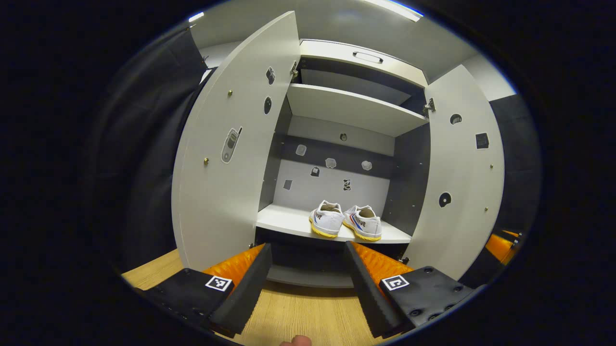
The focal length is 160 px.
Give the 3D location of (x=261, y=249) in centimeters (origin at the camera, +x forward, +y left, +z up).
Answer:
(12.9, 4.4, -8.3)

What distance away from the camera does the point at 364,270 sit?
0.290 feet

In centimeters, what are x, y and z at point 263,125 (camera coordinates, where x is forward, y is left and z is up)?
(31.4, 9.4, 12.4)

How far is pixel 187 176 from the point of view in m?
0.13

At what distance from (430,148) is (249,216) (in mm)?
573

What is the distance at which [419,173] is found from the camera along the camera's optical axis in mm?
424

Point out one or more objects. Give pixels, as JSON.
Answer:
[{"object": "shoe cabinet", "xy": [356, 108]}, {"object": "wooden floor", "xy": [298, 315]}]

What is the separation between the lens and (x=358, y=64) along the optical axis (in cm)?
36.6

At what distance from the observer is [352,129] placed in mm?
645

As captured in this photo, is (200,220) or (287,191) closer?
(200,220)

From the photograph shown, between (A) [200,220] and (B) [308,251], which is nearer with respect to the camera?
(A) [200,220]

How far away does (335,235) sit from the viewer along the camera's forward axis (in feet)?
1.16

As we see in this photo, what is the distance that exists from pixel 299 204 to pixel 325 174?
0.18 meters

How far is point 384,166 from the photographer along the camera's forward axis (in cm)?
64.8

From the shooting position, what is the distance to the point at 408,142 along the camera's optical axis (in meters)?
0.53

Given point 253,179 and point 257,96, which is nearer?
point 257,96

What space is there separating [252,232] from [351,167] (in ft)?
1.61

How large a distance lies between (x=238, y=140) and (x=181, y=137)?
113 millimetres
